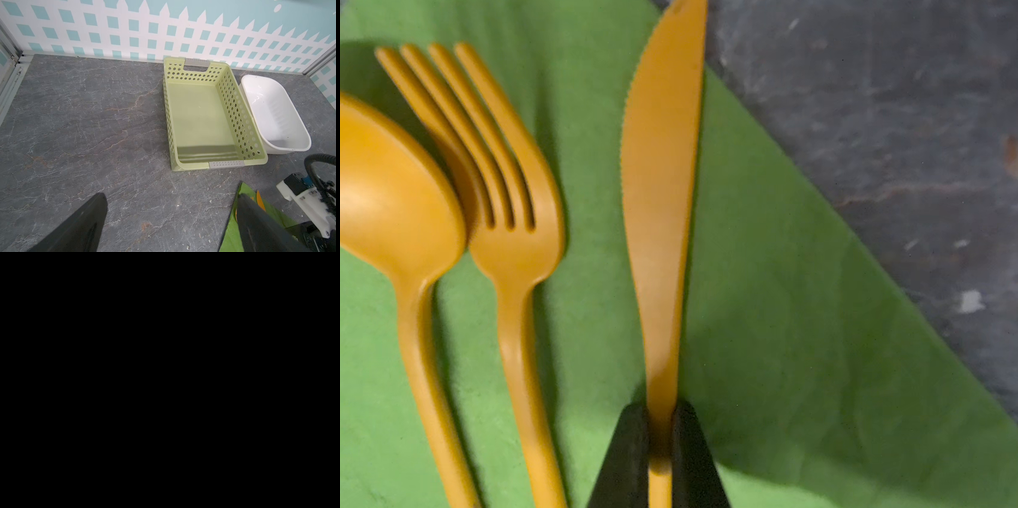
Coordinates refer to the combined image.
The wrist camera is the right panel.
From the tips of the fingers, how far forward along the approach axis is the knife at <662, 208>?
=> 0.5cm along the approach axis.
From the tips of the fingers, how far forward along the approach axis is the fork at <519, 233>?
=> 1.1cm along the approach axis.
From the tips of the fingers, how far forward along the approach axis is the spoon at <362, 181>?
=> 1.1cm along the approach axis.
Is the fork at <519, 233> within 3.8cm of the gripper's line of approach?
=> No.
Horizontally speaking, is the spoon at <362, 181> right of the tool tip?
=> No.
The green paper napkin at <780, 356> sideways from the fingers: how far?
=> Estimate: 2.6cm to the right.
